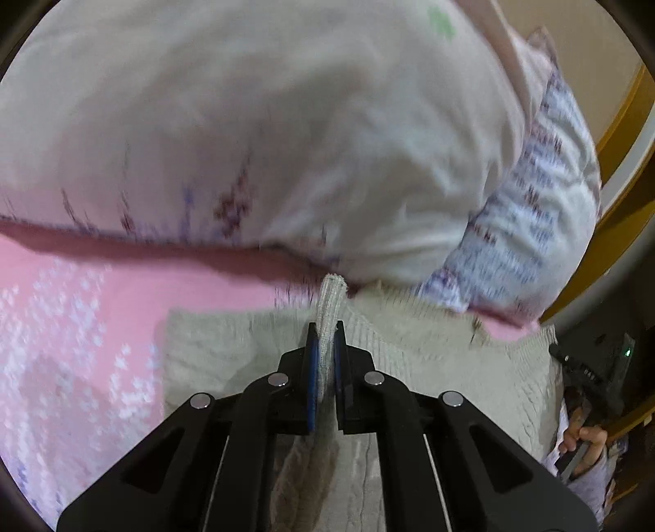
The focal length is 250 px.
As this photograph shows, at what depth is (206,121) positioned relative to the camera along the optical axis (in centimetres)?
8.3

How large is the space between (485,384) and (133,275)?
1.241 feet

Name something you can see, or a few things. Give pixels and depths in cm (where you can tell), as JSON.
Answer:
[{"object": "pink sheet", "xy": [123, 295], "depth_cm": 12.2}, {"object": "large pale pillow", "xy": [266, 135], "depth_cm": 9.7}, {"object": "beige cable-knit sweater", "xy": [430, 368]}]

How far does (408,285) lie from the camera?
22.8 cm

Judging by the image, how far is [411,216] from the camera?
160 millimetres

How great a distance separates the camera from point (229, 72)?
0.230 ft

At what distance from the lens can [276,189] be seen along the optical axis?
0.403ft

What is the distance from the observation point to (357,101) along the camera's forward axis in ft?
0.30

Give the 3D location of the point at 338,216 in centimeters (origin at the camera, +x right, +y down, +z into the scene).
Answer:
(0.7, -2.8, 14.0)

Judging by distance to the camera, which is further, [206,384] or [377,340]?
[377,340]

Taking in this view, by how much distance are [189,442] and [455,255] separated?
310 millimetres

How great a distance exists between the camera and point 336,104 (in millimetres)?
91

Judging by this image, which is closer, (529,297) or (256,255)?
(256,255)

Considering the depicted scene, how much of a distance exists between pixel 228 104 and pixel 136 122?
4.2 cm

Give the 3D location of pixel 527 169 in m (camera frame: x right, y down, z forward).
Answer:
(0.249, -0.120, 0.221)

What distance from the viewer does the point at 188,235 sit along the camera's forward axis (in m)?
0.14

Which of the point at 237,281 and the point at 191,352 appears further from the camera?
the point at 237,281

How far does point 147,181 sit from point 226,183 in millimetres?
42
